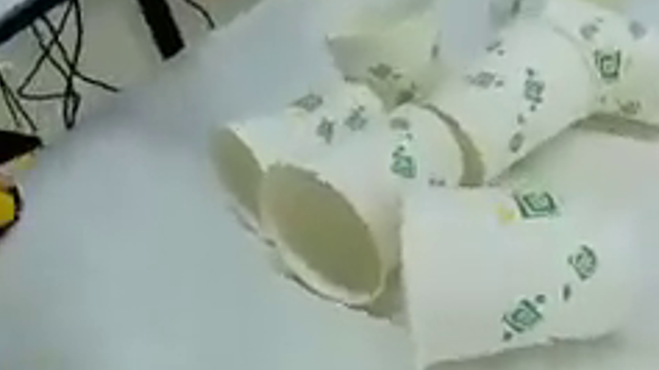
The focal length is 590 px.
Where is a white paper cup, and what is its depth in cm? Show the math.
Pixel: (387, 45)
Opposite edges: (346, 77), (439, 20)
Span in pixels = √((439 - 346)² + (77 - 20)²) = 109 px
Actual span ≈ 6.2 cm
Distance from the camera = focal length × actual span / span in pixels = 590 × 6.2 / 109 = 33.6 cm
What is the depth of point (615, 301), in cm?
19.8
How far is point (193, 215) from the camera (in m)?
0.36
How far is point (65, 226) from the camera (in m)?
0.38
